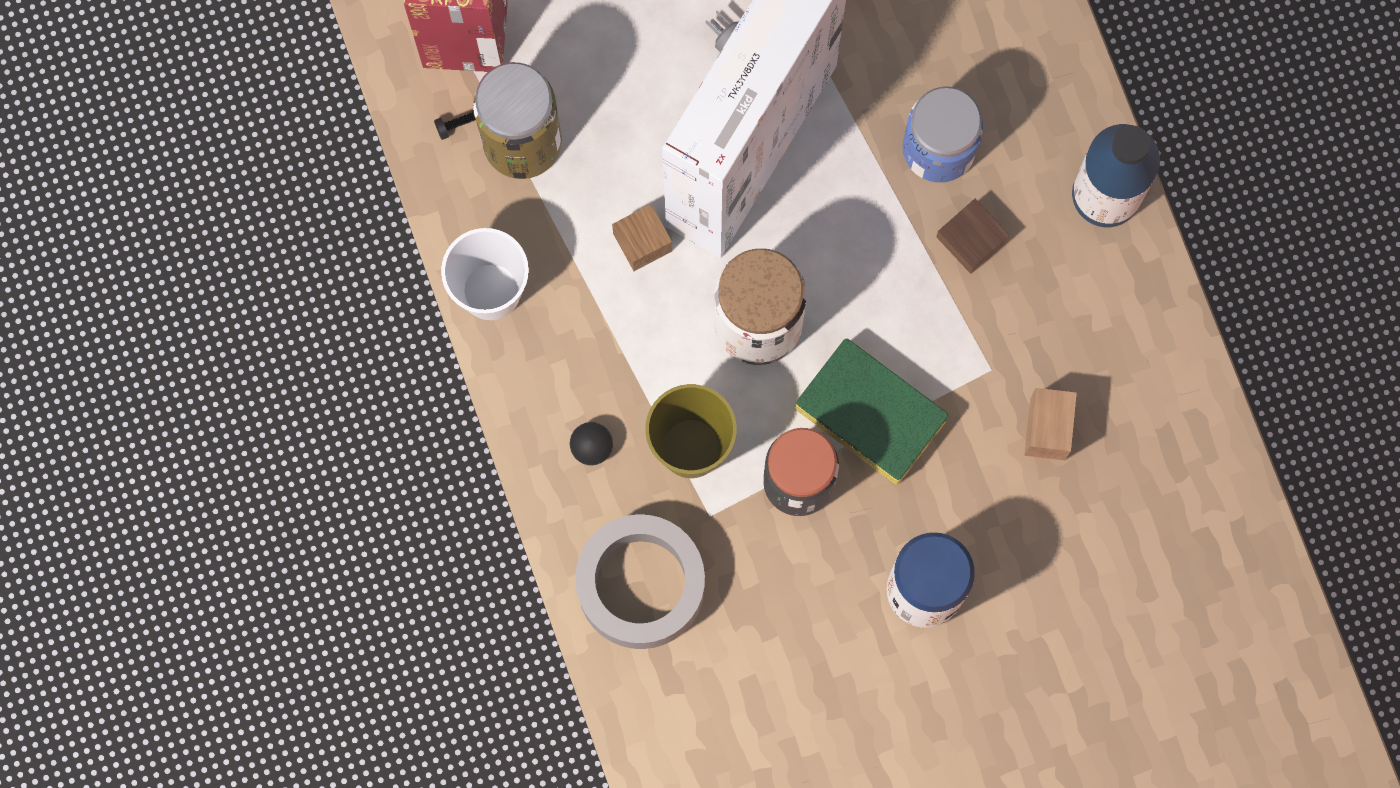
[request] Distance between the sponge at pixel 871,411 and the can at pixel 930,579 please
I need it in feet.
[reply] 0.6 ft.
[request] Can you estimate how far the jar at pixel 517,120 is from the point at 935,535? I need it in feet.
[reply] 1.6 ft.
[request] The jar at pixel 517,120 is how far from the camera? I need it in feet.
[reply] 9.1 ft.
[request] Can you estimate how far the ball at pixel 591,443 is from the point at 385,177? I need it in feet.
[reply] 3.7 ft.
